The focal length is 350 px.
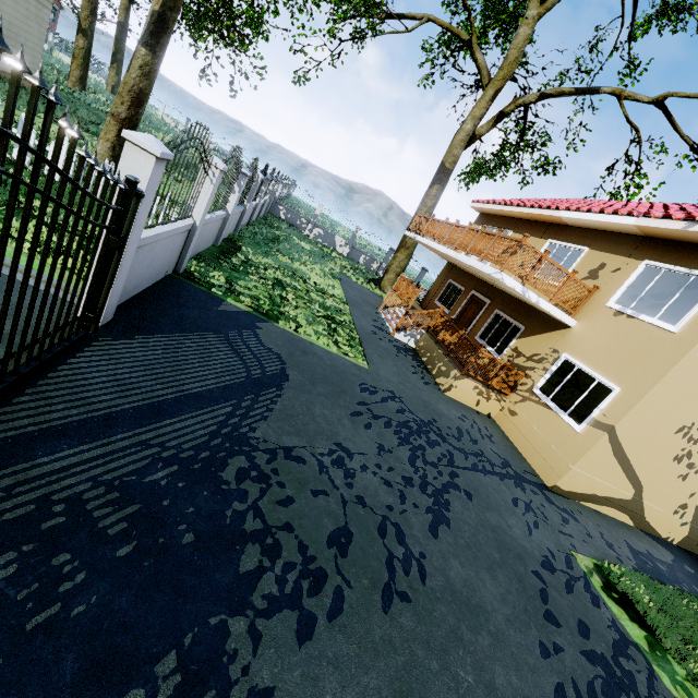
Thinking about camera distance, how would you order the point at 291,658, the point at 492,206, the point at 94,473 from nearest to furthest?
the point at 291,658
the point at 94,473
the point at 492,206

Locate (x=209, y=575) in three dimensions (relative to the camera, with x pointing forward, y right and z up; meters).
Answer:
(2.92, -1.16, -1.89)

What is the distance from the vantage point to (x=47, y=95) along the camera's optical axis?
2279 millimetres

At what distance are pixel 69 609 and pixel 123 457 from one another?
1336 millimetres

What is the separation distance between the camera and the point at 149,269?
6223mm

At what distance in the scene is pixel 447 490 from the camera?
6078 mm

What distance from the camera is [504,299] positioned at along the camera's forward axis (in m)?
13.5

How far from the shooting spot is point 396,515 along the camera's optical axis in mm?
4809

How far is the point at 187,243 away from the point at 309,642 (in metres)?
7.41

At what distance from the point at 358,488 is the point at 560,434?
680cm

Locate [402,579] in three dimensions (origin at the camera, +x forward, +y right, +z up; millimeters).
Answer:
(3938, 609, -2602)

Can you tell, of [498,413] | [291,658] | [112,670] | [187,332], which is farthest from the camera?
[498,413]

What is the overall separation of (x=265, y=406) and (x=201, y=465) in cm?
162

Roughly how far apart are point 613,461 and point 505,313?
6.15 meters

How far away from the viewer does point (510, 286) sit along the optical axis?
9414mm

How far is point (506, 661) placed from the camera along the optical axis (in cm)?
374

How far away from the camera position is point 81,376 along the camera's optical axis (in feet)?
13.0

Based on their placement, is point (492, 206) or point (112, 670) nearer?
point (112, 670)

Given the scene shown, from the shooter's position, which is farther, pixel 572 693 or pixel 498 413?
pixel 498 413

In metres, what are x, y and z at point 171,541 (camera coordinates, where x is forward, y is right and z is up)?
(2.99, -1.52, -1.65)

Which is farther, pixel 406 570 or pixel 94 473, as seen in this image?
pixel 406 570

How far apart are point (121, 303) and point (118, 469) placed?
3.37 meters

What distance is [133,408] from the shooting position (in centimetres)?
398
